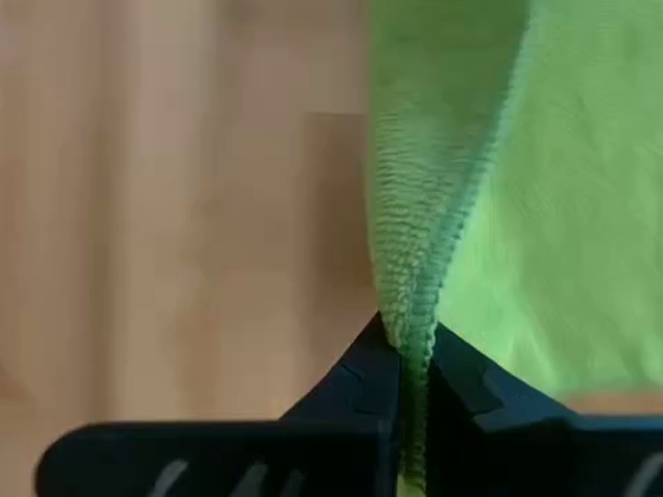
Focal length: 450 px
[request] Estimate the distance from the camera to point [289, 338].
[reply] About 0.209 m.
[request] Depth to point [289, 39], please.
[reply] About 0.198 m.
[request] Estimate depth: point [115, 394].
[reply] About 0.221 m.
[request] Give me the depth of point [283, 44].
[reply] About 0.198 m.
[request] How far back from the lens is point [97, 145]?
[reply] About 0.211 m.
[request] Is point [350, 239] at less than 0.1 m from the camera?
[reply] No.
